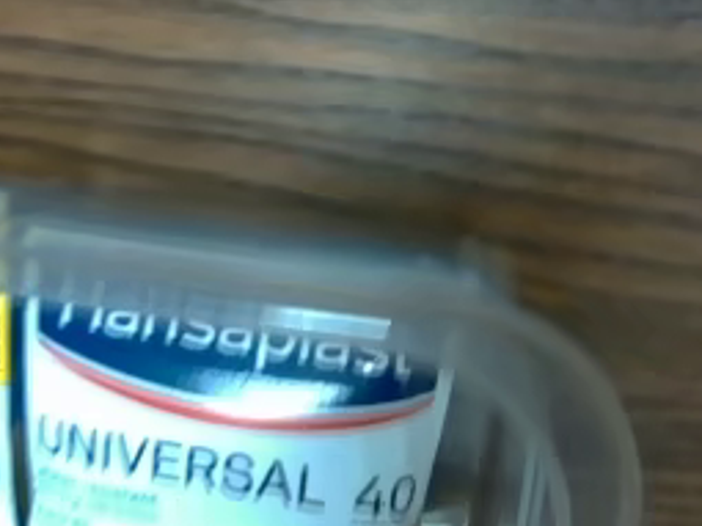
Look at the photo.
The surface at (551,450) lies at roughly 19.2 cm from the camera.
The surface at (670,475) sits 18.9 cm from the camera.
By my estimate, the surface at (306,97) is 18.5 cm from the camera.
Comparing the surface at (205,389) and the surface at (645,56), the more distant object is the surface at (645,56).
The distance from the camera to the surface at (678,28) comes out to 17.1 cm.
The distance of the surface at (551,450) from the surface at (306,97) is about 9.0 cm.
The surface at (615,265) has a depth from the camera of 18.2 cm.
